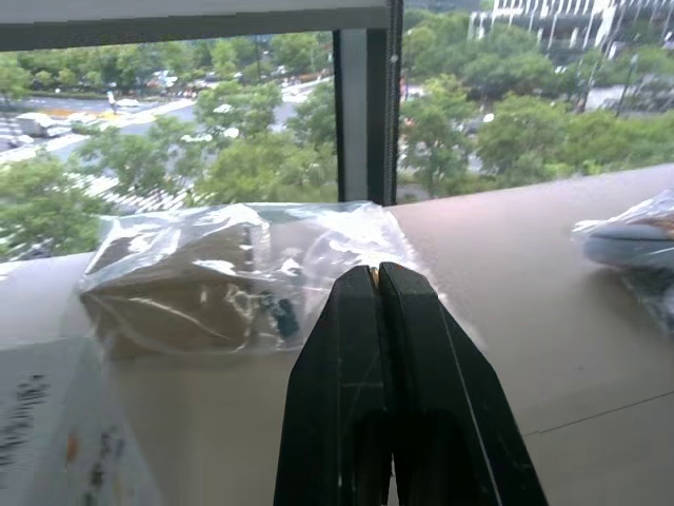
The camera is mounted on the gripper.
> what is distance between the spot at (487,370) and the spot at (352,279)
[A] 7.6 centimetres [B] 3.4 centimetres [C] 5.1 centimetres
[B] 3.4 centimetres
> how far apart the spot at (599,236) and the spot at (43,177)
[A] 98.9 centimetres [B] 46.1 centimetres
[A] 98.9 centimetres
> Range to the spot at (637,216)?
[A] 23.7 centimetres [B] 13.3 centimetres [C] 42.3 centimetres
[C] 42.3 centimetres
